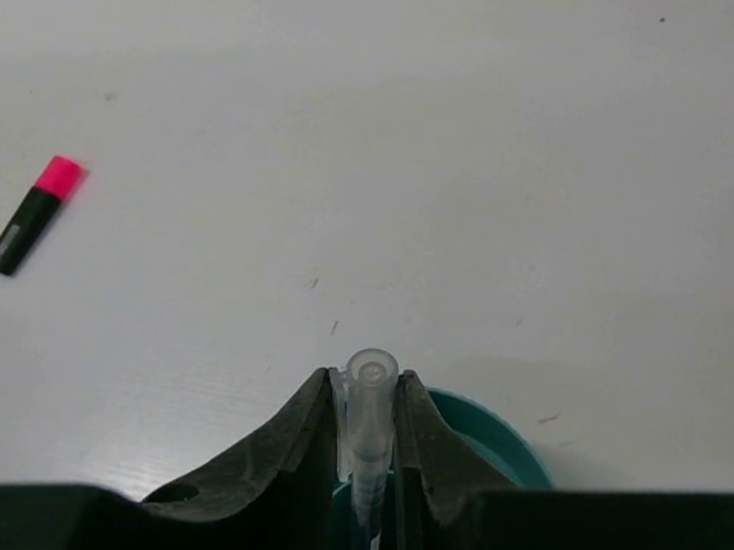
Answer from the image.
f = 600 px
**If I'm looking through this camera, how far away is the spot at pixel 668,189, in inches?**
16.0 in.

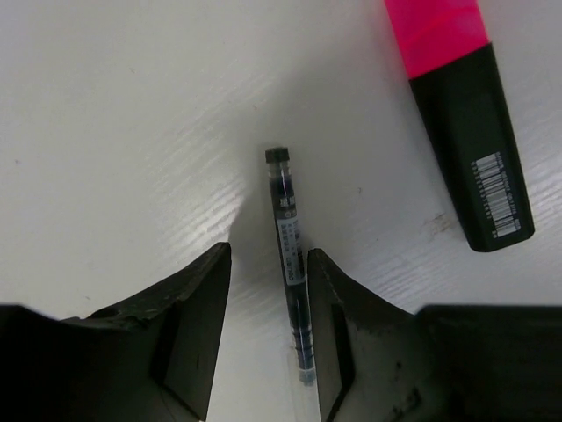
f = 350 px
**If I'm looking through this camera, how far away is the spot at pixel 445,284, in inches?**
5.9 in.

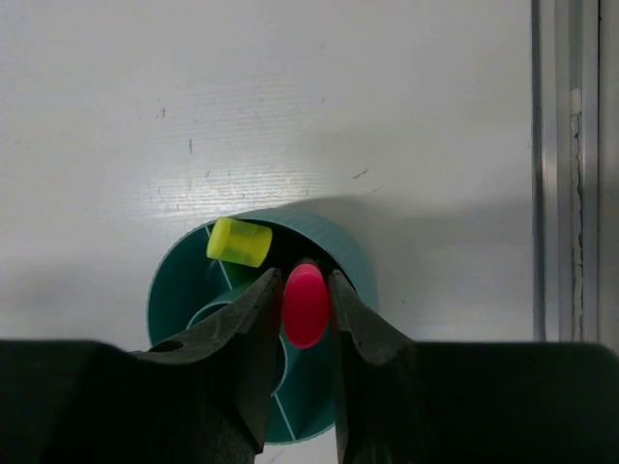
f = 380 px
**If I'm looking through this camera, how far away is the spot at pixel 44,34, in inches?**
13.5 in.

